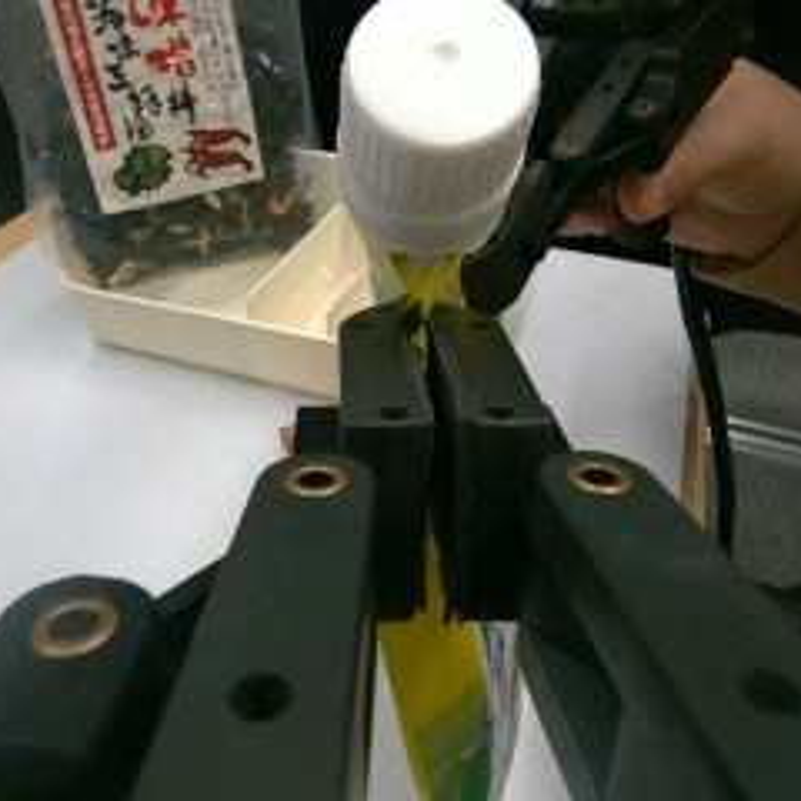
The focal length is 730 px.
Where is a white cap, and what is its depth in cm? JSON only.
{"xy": [442, 55], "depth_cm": 9.2}
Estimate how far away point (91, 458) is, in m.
0.40
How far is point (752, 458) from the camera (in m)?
1.38
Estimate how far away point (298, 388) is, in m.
0.43
